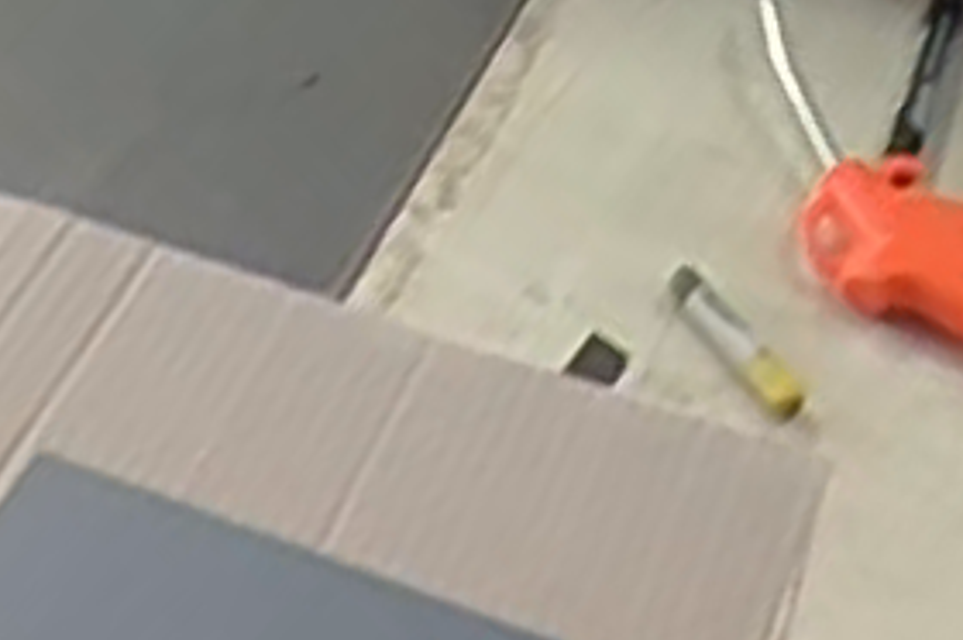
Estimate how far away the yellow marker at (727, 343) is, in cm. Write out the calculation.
Edge pixels: (672, 273), (799, 413)
True size across the view ≈ 6.9 cm
Apparent size = √((799 − 672)² + (413 − 273)²) = 189 px
Focal length ≈ 2180 px
Distance from the camera = focal length × true size / apparent size = 2180 × 6.9 / 189 = 79.6 cm
